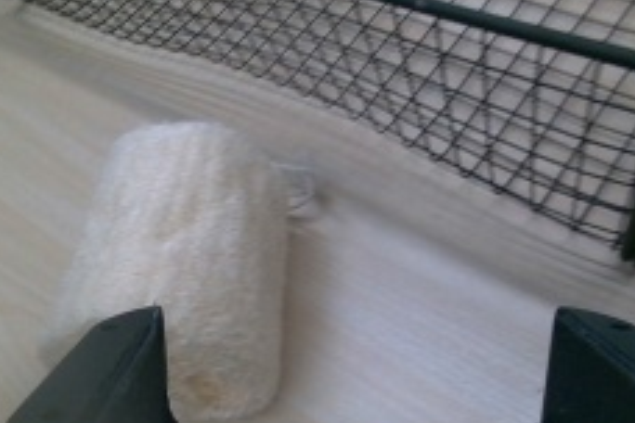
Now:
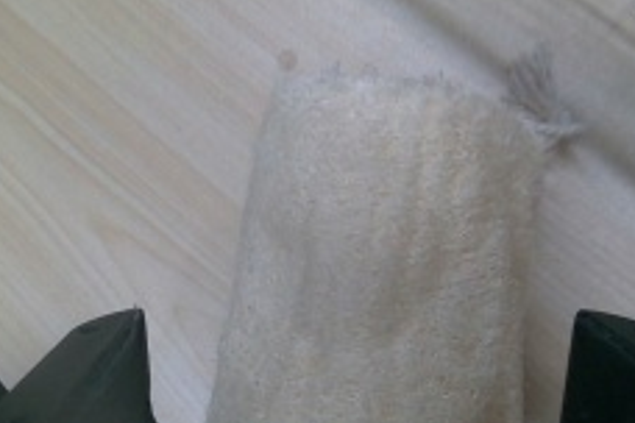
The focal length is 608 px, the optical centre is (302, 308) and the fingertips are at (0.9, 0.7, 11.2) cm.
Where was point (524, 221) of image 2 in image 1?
[263, 200]
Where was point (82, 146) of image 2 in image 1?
out of view
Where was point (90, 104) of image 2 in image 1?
[10, 226]
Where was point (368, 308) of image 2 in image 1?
[145, 224]
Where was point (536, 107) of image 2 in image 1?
[301, 183]
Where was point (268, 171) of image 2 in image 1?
[101, 180]
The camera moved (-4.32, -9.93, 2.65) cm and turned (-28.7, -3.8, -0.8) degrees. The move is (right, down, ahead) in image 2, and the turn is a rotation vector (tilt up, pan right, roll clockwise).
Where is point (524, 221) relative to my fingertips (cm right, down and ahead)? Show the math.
Same point in image 1: (263, 200)
Lens distortion: small
With the camera's turn undone = (263, 200) rotated by (28.7, 3.8, 0.8) degrees = (304, -180)
Disparity in y = -180 − 221 = -401 px
Pixels from centre = -180 − 308 = -488 px
Depth = (focal length × move down − pixels from centre × move ahead) ÷ disparity = (608 × (-9.93) − (-488) × 2.65) ÷ (-401) = (-6037.44 − (-1293.2)) ÷ (-401) = -4744.24 ÷ (-401) = 11.8 cm
Right of the camera = (x − centre x) × depth ÷ focal length = (524 − 302) × 11.8 ÷ 608 = 4.3 cm
Down from the camera = (y − centre y) × depth ÷ focal length = (221 − 308) × 11.8 ÷ 608 = -1.7 cm
From the fingertips = (right, down, depth) − fingertips = (4.3, -1.7, 11.8) − (0.9, 0.7, 11.2) = (3.4, -2.4, 0.6) cm
Is that point where the fingertips would close? no
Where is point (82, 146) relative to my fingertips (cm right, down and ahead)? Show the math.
Same point in image 1: out of view, so can't triangulate
Depth ≈ 20.5 cm
Right of the camera = (x − centre x) × depth ÷ focal length = (82 − 302) × 20.5 ÷ 608 = -7.4 cm
Down from the camera = (y − centre y) × depth ÷ focal length = (146 − 308) × 20.5 ÷ 608 = -5.5 cm
From the fingertips = (right, down, depth) − fingertips = (-7.4, -5.5, 20.5) − (0.9, 0.7, 11.2) = (-8.3, -6.2, 9.3) cm
Is that point where the fingertips would close? no
